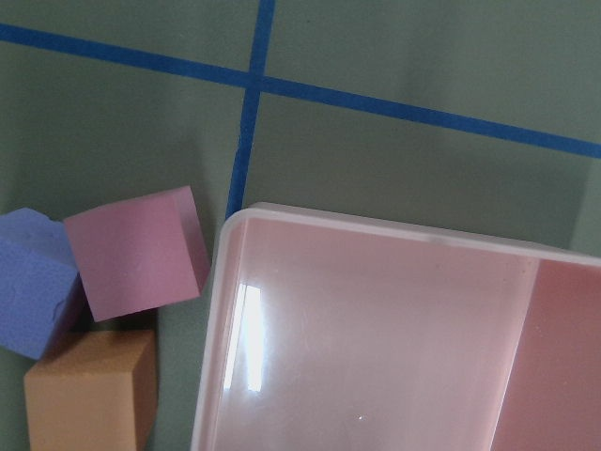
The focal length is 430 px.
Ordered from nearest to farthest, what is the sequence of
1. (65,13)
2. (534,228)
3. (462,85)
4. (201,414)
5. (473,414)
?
(201,414), (65,13), (462,85), (534,228), (473,414)

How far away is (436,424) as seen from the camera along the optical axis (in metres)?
0.339

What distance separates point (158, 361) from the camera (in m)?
0.310

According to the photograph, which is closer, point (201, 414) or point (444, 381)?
point (201, 414)

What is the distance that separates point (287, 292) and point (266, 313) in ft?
0.071

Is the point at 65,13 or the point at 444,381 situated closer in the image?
the point at 65,13

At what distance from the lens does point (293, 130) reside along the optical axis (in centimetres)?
29.1

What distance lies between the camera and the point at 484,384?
337 millimetres

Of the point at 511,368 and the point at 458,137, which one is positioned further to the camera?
the point at 511,368

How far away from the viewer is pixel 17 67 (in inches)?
10.54

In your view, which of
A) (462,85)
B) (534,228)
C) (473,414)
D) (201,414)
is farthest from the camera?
(473,414)

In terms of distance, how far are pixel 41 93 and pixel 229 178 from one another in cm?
12.8

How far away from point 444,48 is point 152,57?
19.2 centimetres

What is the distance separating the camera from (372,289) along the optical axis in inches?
12.38

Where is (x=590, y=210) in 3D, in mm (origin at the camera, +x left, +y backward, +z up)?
(-216, -322, 10)

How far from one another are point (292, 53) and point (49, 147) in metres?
0.168

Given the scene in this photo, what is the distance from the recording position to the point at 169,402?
317 millimetres

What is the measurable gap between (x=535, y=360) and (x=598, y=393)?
4.9cm

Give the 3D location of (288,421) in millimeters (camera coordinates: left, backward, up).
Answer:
(9, -327, -149)

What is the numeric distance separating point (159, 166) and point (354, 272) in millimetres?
153

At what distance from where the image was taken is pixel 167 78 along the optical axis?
278 mm

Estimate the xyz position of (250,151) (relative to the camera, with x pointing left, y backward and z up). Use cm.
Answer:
(3.4, -29.1, 4.8)

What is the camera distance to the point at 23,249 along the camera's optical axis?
23.3 cm
